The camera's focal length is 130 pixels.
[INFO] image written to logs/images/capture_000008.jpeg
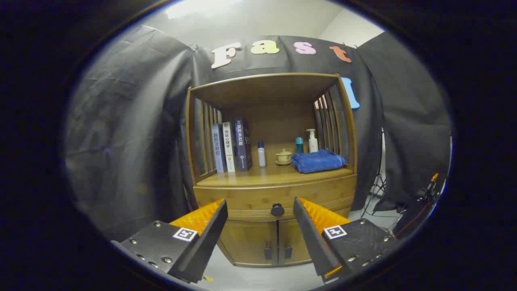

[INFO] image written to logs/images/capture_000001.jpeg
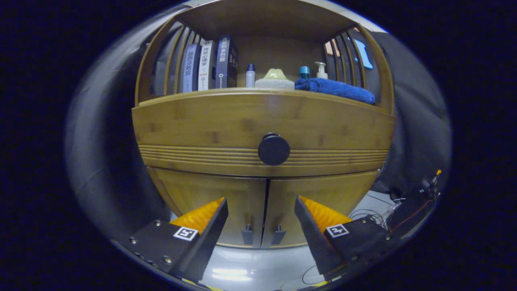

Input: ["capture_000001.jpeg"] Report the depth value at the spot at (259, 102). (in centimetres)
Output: approx. 15.9 centimetres
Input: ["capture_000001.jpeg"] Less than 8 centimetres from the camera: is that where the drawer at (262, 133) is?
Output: no
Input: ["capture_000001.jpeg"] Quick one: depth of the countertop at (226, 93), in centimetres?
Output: approx. 15.5 centimetres
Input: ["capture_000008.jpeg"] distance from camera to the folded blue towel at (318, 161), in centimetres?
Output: approx. 41.9 centimetres
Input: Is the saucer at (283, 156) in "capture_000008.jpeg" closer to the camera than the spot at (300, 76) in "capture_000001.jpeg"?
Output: no
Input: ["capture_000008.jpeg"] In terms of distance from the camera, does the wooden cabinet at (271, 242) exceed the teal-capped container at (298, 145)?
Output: no
